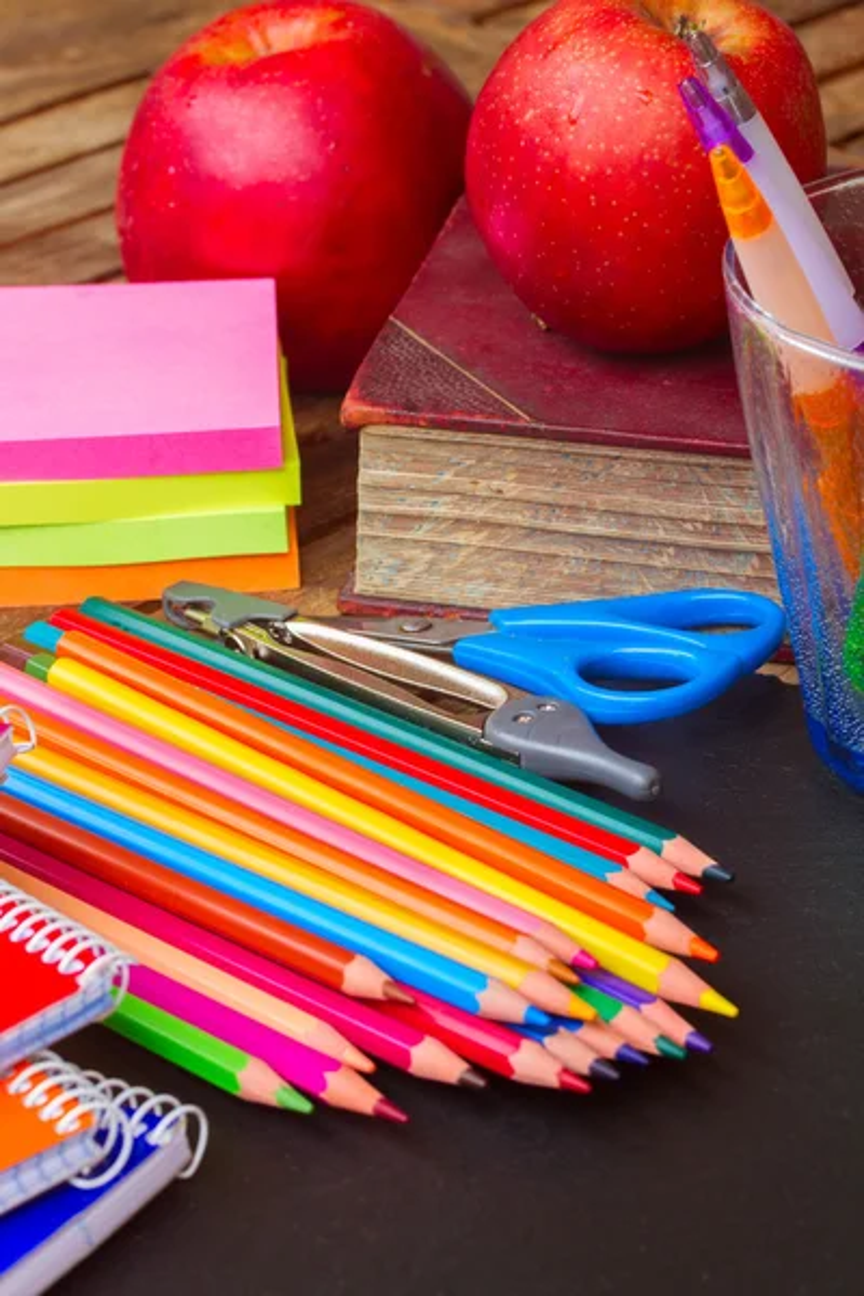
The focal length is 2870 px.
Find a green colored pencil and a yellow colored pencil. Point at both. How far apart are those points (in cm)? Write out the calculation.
Green colored pencil: at (411, 735), depth ~ 64.2 cm
Yellow colored pencil: at (385, 832), depth ~ 59.8 cm
Offset across the image ~ 2.0 cm
Depth offset = 64.2 - 59.8 = 4.4 cm
Straight-line distance = sqrt(offset across the image**2 + depth offset**2) = sqrt(2.0**2 + 4.4**2) = 4.8 cm
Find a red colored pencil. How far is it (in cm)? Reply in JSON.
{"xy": [387, 752], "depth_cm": 63.1}
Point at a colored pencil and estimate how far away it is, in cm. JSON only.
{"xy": [381, 800], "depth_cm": 60.9}
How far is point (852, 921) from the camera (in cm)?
60.8
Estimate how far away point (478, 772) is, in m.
0.630
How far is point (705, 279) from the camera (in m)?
0.711
